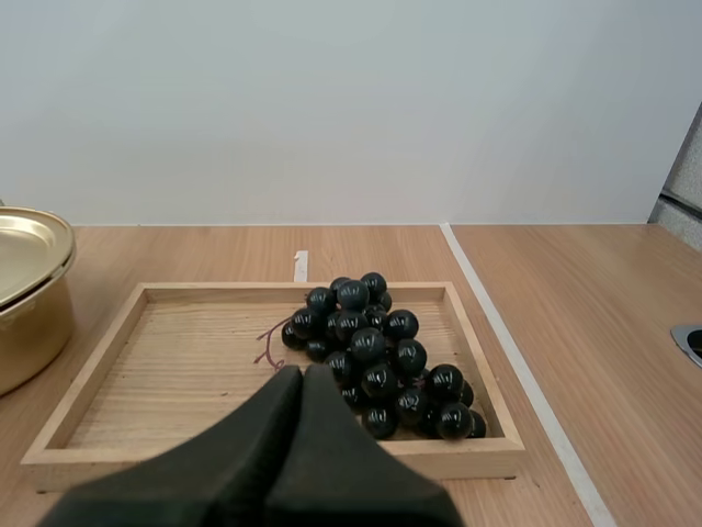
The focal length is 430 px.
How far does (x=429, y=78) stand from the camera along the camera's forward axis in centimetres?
41.6

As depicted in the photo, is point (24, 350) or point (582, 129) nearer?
point (24, 350)

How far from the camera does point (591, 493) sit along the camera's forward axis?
0.23 m

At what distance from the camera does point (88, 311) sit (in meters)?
0.35

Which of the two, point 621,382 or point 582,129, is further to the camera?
point 582,129

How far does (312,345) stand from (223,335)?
0.08m

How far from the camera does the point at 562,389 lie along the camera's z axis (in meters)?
0.29

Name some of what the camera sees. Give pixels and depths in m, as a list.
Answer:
- wooden tray (121, 373): 0.284 m

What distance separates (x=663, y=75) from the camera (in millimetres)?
432

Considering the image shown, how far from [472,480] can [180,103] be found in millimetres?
404

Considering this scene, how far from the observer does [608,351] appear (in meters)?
0.33

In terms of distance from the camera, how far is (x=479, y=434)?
0.24 meters

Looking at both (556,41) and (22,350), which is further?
(556,41)

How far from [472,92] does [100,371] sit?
40.3 cm

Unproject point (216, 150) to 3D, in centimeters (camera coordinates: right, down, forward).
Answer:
(-14.3, -12.0, 44.1)

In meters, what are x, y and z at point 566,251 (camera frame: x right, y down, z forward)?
(0.229, -0.016, 0.458)

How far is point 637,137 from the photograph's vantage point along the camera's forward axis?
0.47 meters

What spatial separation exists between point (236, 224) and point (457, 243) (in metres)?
0.25
